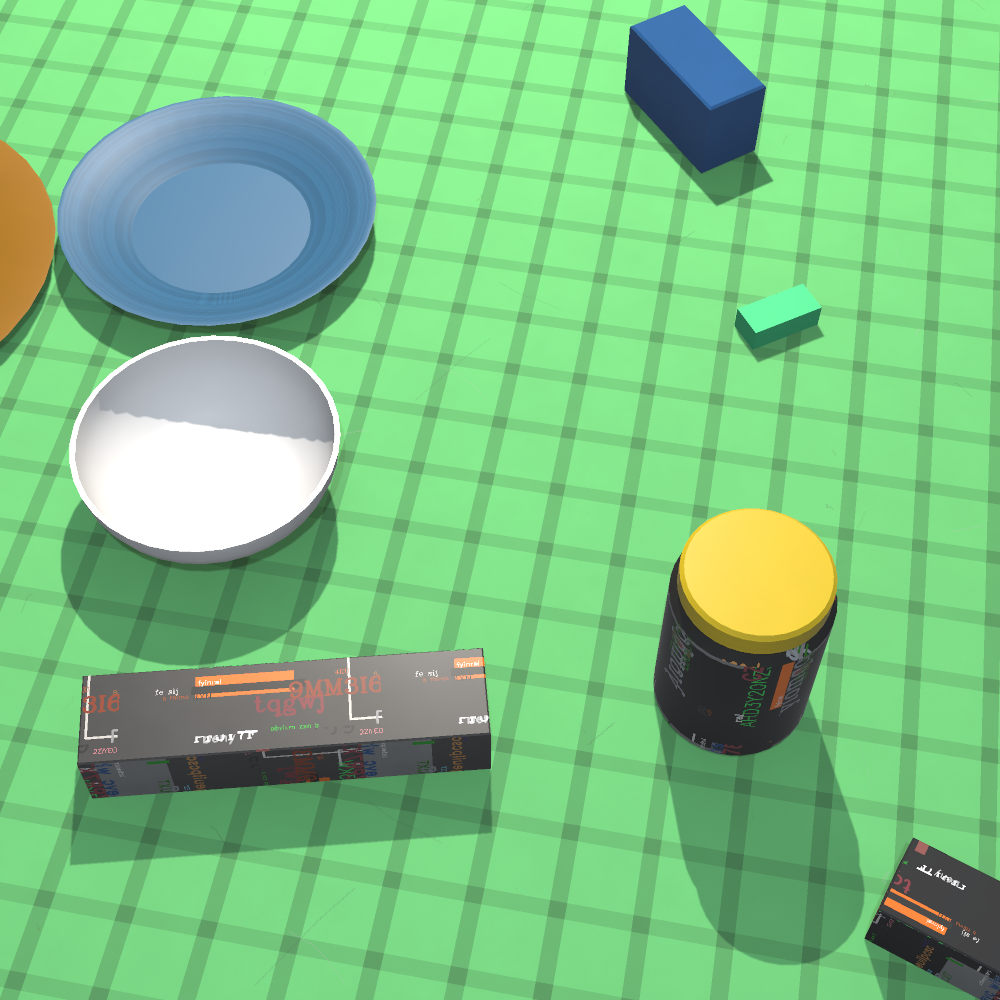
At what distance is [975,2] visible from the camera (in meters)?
1.171

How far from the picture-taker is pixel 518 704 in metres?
0.856

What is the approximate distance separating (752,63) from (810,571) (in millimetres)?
492

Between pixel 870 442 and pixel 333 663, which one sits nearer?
pixel 333 663

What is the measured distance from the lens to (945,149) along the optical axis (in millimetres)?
1088

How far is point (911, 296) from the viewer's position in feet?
3.332

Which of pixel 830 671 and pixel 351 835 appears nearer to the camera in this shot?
pixel 351 835

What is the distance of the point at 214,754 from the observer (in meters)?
0.797

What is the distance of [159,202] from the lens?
1.051 meters

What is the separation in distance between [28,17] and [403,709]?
0.619 metres

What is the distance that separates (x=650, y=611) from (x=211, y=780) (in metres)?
0.243

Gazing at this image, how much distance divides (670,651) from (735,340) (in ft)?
0.863

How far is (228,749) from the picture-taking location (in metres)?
0.798

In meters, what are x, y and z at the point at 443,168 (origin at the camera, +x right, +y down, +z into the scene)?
(-0.036, -0.212, 1.075)

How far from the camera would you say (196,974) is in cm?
77.6

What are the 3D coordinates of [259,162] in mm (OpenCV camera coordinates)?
(-153, -215, 1069)

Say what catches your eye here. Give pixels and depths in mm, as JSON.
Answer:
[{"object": "block", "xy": [693, 88], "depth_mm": 1038}, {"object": "bowl", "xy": [205, 448], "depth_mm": 942}]

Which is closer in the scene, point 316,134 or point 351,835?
point 351,835
